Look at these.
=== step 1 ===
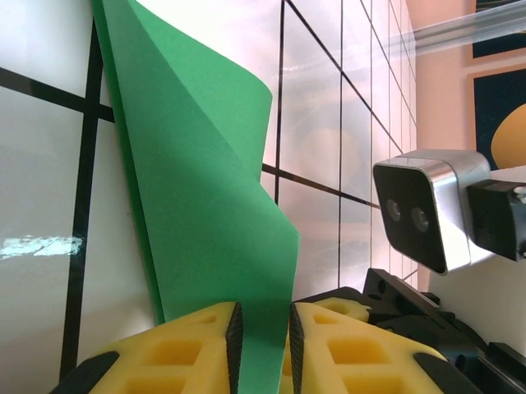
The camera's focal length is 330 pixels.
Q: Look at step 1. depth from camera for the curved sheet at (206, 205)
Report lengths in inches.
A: 3.3 inches from the camera.
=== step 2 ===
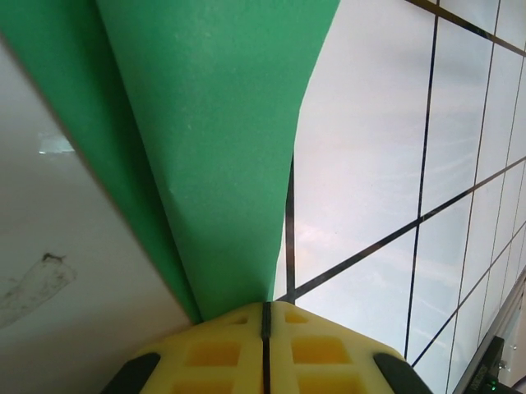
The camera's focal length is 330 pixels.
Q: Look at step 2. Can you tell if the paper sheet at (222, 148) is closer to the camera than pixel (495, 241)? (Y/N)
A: Y.
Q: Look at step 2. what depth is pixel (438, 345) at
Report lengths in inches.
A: I'd say 9.4 inches.
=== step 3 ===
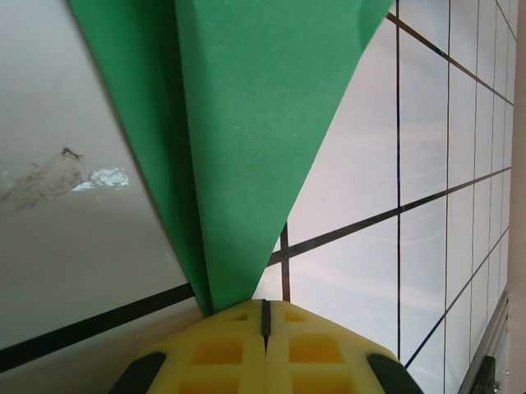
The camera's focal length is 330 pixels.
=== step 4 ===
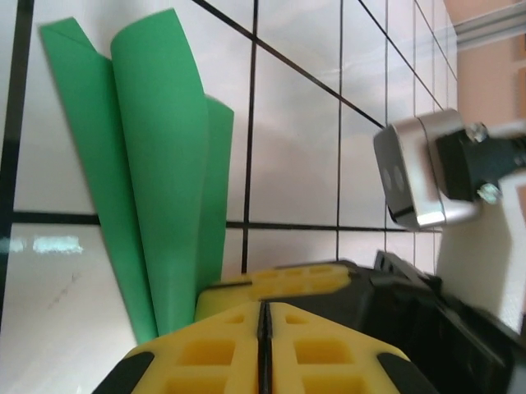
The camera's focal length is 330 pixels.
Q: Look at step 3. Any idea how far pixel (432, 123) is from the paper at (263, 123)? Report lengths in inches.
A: Estimated: 7.3 inches.
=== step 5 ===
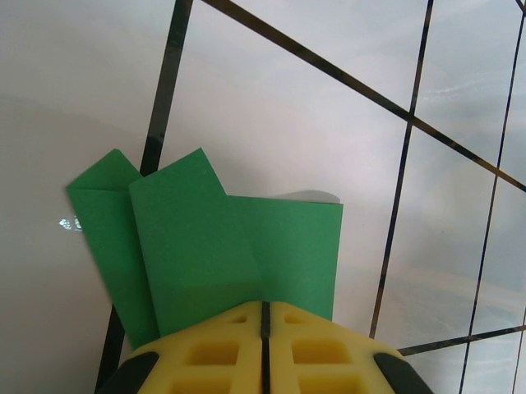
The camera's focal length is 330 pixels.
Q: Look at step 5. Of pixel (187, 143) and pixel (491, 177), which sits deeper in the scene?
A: Pixel (491, 177), I'd say.
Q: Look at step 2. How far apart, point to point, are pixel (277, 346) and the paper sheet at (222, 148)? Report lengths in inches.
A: Just about 1.7 inches.
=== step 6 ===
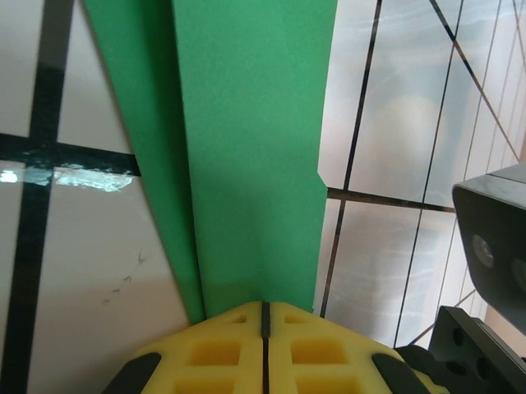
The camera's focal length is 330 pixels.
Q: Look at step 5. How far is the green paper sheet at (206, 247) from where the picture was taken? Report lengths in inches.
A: The depth is 3.2 inches.
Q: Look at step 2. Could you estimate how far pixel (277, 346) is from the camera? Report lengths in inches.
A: Close to 2.6 inches.
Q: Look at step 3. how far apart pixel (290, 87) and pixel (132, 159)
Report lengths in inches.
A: Roughly 1.5 inches.
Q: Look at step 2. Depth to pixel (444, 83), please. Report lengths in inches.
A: About 6.5 inches from the camera.
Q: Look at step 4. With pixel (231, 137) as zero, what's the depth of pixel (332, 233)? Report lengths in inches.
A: By about 3.1 inches.
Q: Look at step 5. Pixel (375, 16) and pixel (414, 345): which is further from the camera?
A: Pixel (414, 345) lies farther out.
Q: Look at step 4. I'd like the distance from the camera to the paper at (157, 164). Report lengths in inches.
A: Roughly 4.4 inches from the viewpoint.
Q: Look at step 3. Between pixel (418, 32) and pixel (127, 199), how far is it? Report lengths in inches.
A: It's about 7.9 inches.
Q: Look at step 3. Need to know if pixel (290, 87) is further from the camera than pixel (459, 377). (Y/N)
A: N.
